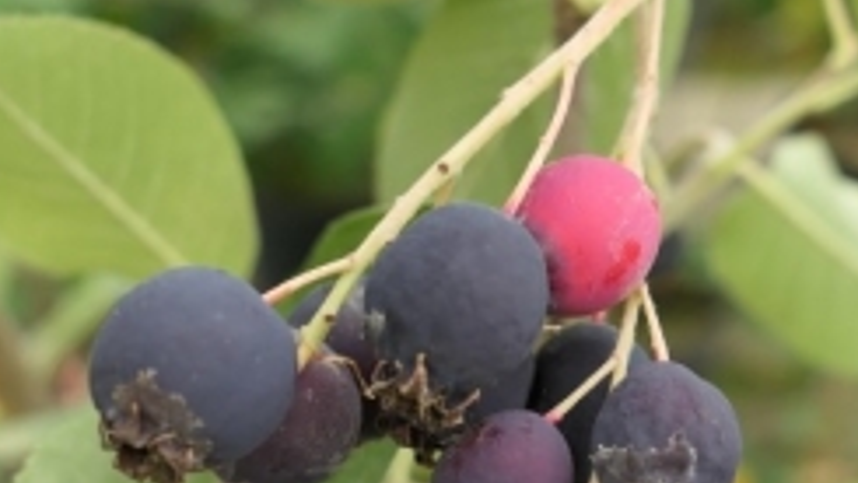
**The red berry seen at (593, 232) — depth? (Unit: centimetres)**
14.7 cm, roughly.

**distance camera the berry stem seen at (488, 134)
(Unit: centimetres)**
I'd say 14.3 cm.

